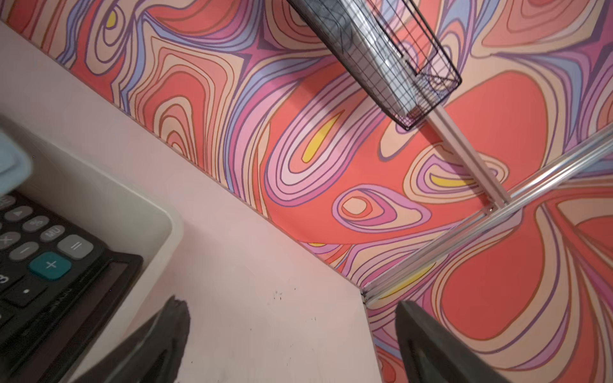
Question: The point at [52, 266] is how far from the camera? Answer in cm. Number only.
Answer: 18.4

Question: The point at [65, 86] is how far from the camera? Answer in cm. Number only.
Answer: 41.3

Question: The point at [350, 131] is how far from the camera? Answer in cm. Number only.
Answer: 52.7

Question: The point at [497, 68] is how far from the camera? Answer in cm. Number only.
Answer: 46.6

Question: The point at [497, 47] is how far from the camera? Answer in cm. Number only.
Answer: 45.0

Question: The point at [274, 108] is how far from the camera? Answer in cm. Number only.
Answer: 50.6

